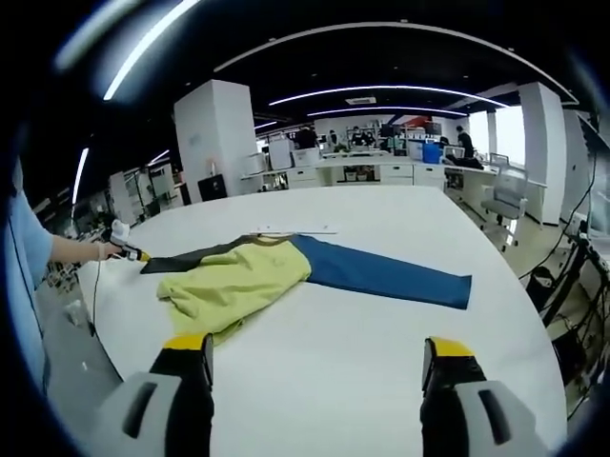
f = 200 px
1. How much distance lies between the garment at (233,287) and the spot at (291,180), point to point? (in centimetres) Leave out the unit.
224.4
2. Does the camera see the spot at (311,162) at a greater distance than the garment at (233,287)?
Yes.
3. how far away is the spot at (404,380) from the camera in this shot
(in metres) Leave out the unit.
0.179
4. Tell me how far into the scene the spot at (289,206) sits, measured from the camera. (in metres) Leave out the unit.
0.880
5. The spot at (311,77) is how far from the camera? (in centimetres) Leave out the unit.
303.5
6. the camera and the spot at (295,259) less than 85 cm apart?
Yes.
